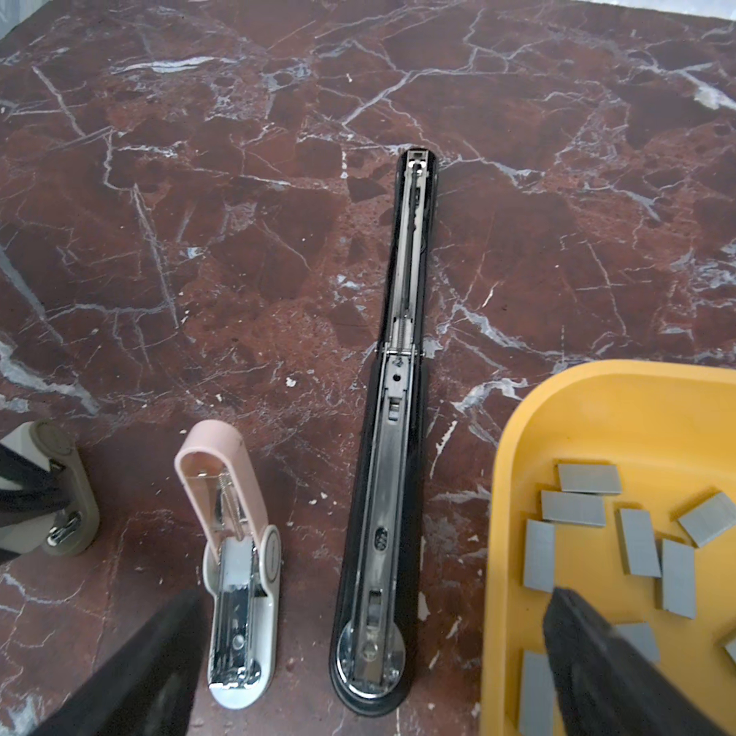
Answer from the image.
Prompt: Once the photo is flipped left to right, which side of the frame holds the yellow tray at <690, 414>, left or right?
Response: left

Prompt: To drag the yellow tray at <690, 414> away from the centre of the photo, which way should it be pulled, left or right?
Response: right

